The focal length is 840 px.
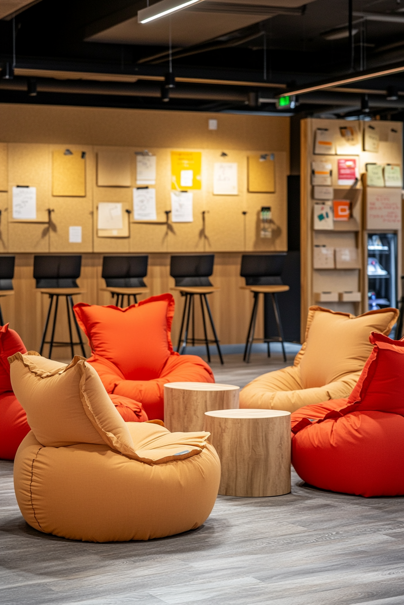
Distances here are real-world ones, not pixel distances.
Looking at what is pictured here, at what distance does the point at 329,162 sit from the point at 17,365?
776 centimetres

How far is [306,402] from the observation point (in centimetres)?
503

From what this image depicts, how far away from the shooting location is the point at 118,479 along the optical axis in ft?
11.3

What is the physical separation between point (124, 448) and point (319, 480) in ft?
4.00

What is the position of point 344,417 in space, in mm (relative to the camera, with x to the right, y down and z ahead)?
(725, 587, 4258)

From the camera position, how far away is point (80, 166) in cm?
1005

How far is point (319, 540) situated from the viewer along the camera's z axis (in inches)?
138

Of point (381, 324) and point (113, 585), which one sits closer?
point (113, 585)

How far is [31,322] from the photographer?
9.96 metres

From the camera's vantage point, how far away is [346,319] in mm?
5293

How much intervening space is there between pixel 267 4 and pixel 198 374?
12.2 ft

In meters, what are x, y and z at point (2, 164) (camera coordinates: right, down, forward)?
(-2.32, -1.60, 9.72)

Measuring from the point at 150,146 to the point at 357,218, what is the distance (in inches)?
113

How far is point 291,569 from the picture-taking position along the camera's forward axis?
3.15 meters

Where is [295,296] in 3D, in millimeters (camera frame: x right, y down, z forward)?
(1219, -74, 10945)

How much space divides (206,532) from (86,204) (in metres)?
6.94

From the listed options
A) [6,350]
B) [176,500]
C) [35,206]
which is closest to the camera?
[176,500]

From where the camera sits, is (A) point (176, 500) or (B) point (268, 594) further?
(A) point (176, 500)

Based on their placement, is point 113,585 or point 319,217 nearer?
point 113,585

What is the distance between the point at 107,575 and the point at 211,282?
24.7 ft

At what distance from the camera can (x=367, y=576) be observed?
121 inches

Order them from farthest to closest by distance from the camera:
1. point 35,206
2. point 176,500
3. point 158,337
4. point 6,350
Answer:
point 35,206 > point 158,337 > point 6,350 > point 176,500

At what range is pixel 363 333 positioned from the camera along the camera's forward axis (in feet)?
16.6
